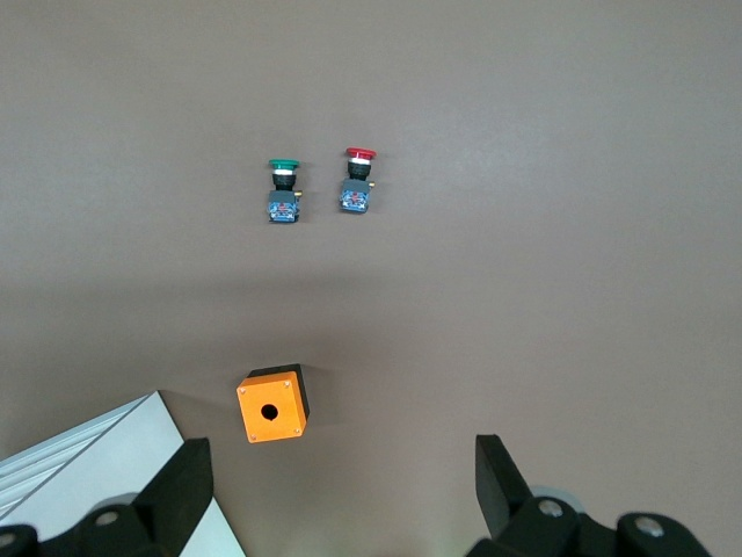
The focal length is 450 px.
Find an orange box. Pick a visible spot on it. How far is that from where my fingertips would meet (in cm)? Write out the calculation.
Where the fingertips would meet: at (344, 443), depth ≈ 16.4 cm
Orange box: at (271, 395), depth ≈ 57.6 cm
Forward = object depth - fingertip depth = 57.6 - 16.4 = 41.2 cm
Right of the fingertips ≈ -12.0 cm
Down from the fingertips ≈ 8.8 cm
Total distance = √(forward² + right² + down²) = √(41.2² + (-12.0)² + 8.8²) = 43.8 cm
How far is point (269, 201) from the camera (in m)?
0.57
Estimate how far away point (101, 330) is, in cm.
63.3
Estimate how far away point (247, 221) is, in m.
0.60
